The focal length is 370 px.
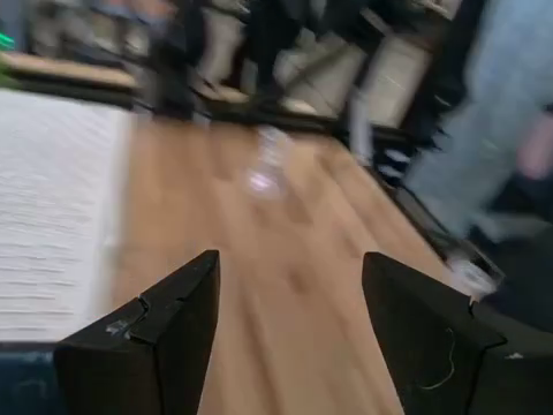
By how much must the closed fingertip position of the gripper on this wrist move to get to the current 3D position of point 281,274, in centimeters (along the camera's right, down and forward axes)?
(0.1, 6.3, 35.4)

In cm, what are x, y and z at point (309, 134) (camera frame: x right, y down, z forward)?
(7.5, -16.9, 87.3)

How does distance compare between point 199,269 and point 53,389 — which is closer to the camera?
point 53,389

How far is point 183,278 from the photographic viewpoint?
0.08 metres

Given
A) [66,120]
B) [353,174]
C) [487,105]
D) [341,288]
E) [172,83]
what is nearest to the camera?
[66,120]

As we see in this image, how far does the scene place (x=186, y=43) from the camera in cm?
63.5

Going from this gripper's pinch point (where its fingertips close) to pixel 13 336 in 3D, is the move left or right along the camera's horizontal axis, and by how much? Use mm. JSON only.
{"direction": "left", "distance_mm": 117}

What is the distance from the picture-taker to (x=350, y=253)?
1.781 ft

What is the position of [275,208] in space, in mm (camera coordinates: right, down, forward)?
(-2, 1, 588)

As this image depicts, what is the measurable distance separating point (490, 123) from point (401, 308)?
2.62 m

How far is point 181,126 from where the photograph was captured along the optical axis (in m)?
0.74

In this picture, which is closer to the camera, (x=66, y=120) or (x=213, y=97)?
(x=66, y=120)

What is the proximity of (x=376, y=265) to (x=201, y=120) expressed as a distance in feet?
2.31

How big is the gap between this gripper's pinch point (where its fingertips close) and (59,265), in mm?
141

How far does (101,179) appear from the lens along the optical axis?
0.26 meters

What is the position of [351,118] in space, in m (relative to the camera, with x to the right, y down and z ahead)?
(0.161, -0.192, 0.816)

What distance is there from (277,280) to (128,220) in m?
0.20

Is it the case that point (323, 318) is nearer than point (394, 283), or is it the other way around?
point (394, 283)

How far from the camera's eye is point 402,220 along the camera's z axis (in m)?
0.67

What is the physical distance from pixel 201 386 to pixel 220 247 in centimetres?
39.5

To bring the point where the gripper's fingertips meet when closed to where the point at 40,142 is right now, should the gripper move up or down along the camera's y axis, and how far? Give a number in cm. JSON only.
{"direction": "up", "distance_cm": 6.9}

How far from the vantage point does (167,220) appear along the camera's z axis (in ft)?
1.60

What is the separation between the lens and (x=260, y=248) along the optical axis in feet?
1.63

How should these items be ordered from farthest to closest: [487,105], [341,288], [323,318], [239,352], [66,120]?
[487,105], [341,288], [323,318], [239,352], [66,120]

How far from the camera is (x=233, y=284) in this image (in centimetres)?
42.8

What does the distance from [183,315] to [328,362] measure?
1.136 ft

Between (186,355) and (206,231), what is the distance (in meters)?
0.43
